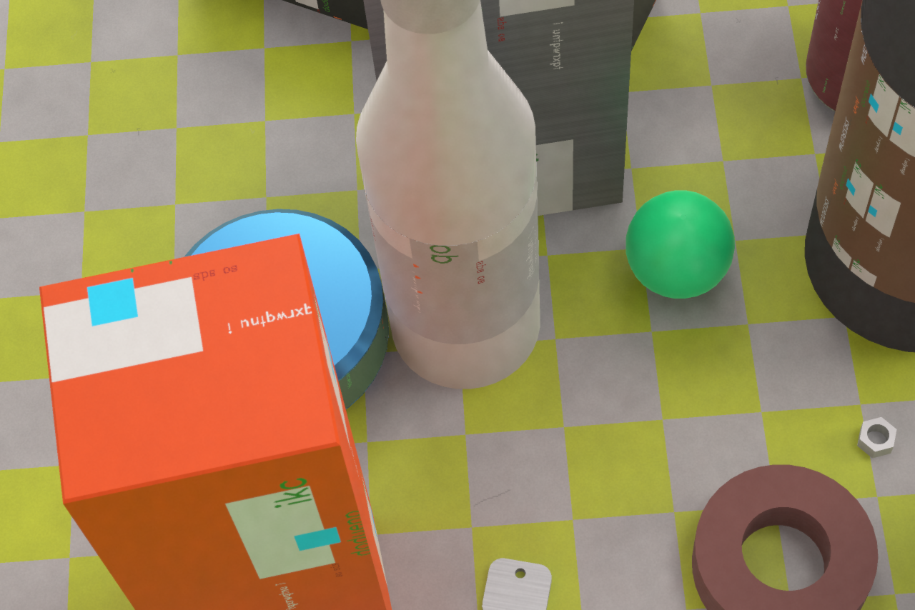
Input: Out of the roll of tape seen at (795, 508) and the box seen at (211, 435), which is closer in?
(A) the box
(B) the roll of tape
Output: A
Input: Edge to edge, how wide is the ball seen at (680, 244)?
(A) 7 cm
(B) 4 cm
(C) 11 cm
Output: B
Input: Does the nut seen at (881, 428) measure wider than 3 cm across?
(A) Yes
(B) No
Output: B
Input: Distance of the nut seen at (881, 428) from the lens?
(A) 68 cm
(B) 35 cm
Output: A
